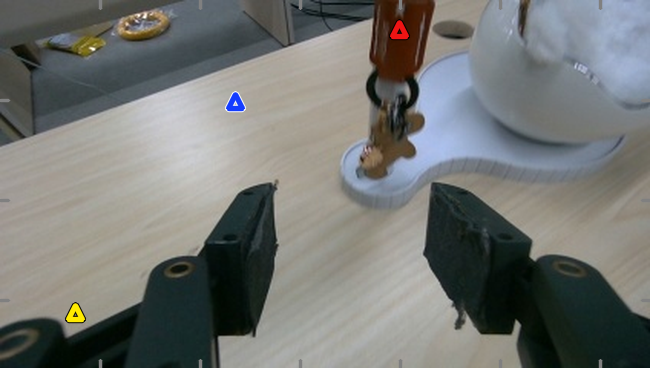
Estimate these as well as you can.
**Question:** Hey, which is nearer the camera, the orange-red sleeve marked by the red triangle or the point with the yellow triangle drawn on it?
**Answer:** the orange-red sleeve marked by the red triangle

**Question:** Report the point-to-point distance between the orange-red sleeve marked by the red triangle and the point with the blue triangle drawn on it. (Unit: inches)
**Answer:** ~8.2 inches

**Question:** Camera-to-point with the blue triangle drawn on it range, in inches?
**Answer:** ~12.8 inches

